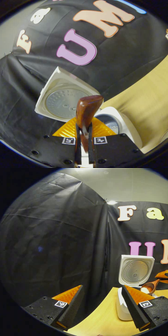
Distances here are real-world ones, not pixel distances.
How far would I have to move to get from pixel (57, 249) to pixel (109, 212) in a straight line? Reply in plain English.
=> Pixel (57, 249) and pixel (109, 212) are 986mm apart.
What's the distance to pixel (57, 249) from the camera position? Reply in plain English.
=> The distance between the lens and pixel (57, 249) is 405mm.
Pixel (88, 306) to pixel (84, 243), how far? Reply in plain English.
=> A straight line from pixel (88, 306) to pixel (84, 243) would be 798mm long.
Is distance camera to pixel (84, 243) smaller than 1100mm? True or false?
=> true
